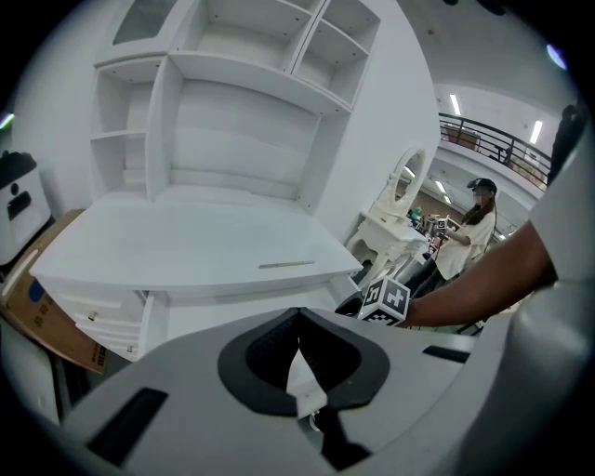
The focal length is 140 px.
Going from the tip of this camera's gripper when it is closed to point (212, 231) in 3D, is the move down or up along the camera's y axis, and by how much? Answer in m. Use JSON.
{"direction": "up", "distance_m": 0.073}

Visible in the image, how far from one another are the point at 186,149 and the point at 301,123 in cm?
58.7

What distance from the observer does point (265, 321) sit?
81mm

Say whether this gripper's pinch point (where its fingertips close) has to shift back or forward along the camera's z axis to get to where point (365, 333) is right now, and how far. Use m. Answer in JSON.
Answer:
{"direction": "back", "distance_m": 0.049}

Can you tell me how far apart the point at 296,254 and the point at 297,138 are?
0.641 m

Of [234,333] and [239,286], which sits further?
[239,286]

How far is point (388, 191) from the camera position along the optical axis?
3.856 ft

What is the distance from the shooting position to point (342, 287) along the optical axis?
1.545ft

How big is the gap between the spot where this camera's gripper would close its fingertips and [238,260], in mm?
242

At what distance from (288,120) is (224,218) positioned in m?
0.593

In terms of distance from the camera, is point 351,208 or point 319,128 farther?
point 351,208

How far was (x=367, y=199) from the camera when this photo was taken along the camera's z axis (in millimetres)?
1183

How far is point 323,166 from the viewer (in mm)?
632

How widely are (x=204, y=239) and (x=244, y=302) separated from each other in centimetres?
20.0

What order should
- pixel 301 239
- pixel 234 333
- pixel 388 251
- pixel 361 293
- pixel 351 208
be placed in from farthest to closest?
pixel 351 208
pixel 388 251
pixel 301 239
pixel 361 293
pixel 234 333

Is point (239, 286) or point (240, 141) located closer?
point (239, 286)

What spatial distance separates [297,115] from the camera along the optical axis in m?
0.586

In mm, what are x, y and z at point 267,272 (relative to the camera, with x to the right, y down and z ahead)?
(-66, 76, 305)

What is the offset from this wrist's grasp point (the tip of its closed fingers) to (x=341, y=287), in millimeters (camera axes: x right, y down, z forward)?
(153, 122, 365)

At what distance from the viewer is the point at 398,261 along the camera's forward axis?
1.363 m

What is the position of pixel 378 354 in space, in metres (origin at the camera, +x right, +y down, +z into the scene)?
(0.034, 0.047, 0.043)

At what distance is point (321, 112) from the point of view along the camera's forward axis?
552 mm

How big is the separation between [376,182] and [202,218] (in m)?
1.312

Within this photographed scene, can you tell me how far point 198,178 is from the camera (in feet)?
1.894

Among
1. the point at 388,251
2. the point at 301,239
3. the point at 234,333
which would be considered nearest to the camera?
the point at 234,333

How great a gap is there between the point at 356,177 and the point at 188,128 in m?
1.091

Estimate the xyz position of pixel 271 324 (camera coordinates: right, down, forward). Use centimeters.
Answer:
(-1.5, 5.2, 7.6)
